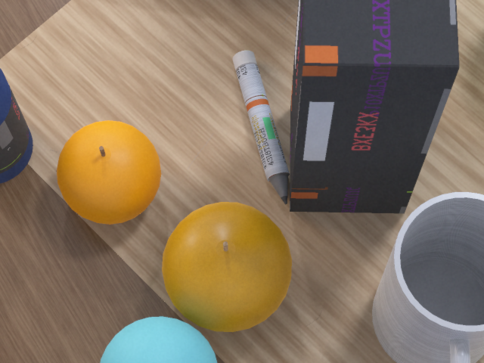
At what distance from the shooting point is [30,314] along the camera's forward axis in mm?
694

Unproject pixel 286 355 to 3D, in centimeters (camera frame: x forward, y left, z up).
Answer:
(68.3, -2.6, -10.2)

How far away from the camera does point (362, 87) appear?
0.545 m

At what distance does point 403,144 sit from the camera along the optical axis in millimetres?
609

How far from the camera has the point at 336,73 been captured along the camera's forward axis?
0.532 meters

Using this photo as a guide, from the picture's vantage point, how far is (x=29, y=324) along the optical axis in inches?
27.22

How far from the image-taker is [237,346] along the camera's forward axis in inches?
26.98

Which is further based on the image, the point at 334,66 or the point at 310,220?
the point at 310,220

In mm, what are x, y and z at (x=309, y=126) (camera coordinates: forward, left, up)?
(589, -34, 28)

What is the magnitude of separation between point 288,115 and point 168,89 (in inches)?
3.08

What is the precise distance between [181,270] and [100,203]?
0.219ft

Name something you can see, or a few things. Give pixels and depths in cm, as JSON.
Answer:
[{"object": "box", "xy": [367, 100], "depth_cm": 55.8}]

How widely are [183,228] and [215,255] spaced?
2.9 cm

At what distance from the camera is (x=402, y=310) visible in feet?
1.962

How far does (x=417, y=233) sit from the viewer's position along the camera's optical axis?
24.95 inches

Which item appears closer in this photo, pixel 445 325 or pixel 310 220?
pixel 445 325

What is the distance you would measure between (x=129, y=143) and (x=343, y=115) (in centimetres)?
15.1

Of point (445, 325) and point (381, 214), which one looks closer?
point (445, 325)
